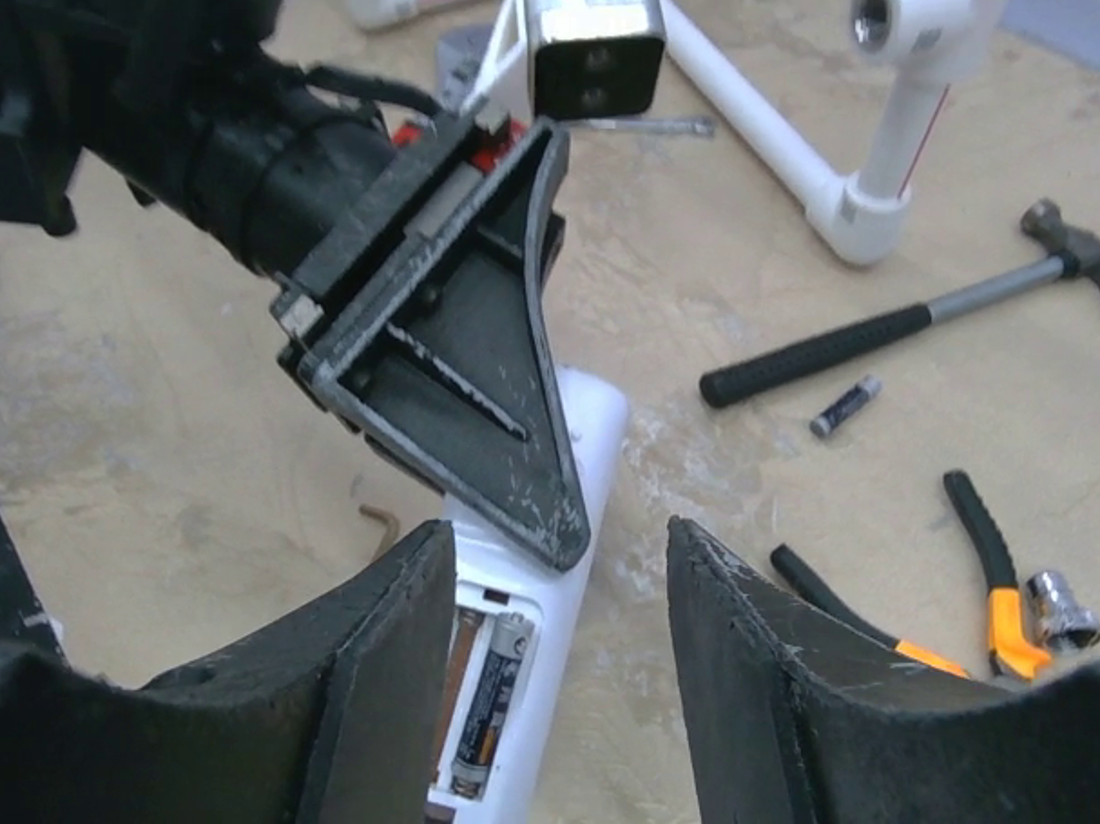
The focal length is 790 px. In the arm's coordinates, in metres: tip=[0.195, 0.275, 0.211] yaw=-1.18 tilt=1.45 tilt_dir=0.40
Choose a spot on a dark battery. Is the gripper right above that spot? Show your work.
Dark battery: pixel (513, 629)
Where the gripper would land: (591, 763)
Gap right in the picture ≈ -0.016 m
Gap up in the picture ≈ 0.009 m
Picture right, in the arm's axes = (cos(yaw), sin(yaw)) = (cos(-1.18), sin(-1.18)) = (0.381, -0.925)
Picture up, in the arm's axes = (-sin(yaw), cos(yaw)) = (0.925, 0.381)
Move = gap right × picture right + gap up × picture up = -0.016 × (0.381, -0.925) + 0.009 × (0.925, 0.381) = (0.002, 0.018) m
Goal = tip + move = (0.195, 0.275) + (0.002, 0.018) = (0.197, 0.293) m
Length of the move = √(0.002² + 0.018²) = 0.018 m
Lined up (within 0.02 m)? 0.018 < 0.02, so yes
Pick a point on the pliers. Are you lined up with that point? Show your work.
Pliers: pixel (1015, 656)
Where the gripper would land: (591, 763)
Gap right in the picture ≈ 0.168 m
Gap up in the picture ≈ 0.033 m
Picture right, in the arm's axes = (cos(yaw), sin(yaw)) = (cos(-1.18), sin(-1.18)) = (0.381, -0.925)
Picture up, in the arm's axes = (-sin(yaw), cos(yaw)) = (0.925, 0.381)
Move = gap right × picture right + gap up × picture up = 0.168 × (0.381, -0.925) + 0.033 × (0.925, 0.381) = (0.095, -0.143) m
Goal = tip + move = (0.195, 0.275) + (0.095, -0.143) = (0.290, 0.132) m
Length of the move = √(0.095² + (-0.143)²) = 0.172 m
Lined up (within 0.02 m)? 0.172 ≥ 0.02, so no
